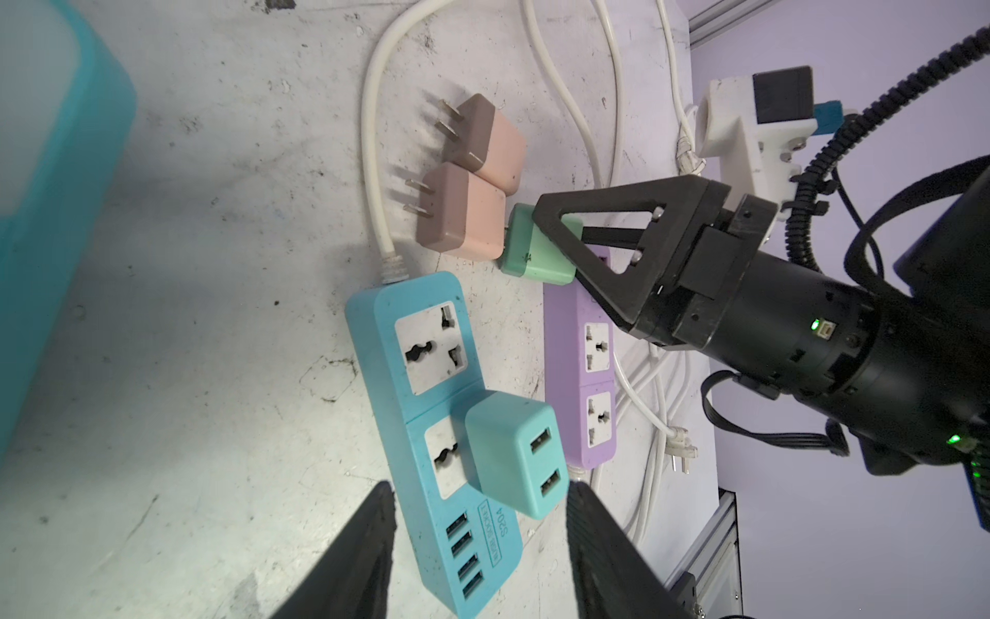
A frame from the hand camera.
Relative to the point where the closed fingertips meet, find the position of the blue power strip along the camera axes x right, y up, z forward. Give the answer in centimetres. [-1.2, -5.2, 7.8]
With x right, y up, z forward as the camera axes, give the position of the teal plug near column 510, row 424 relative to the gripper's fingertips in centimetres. [1.0, 0.6, 4.7]
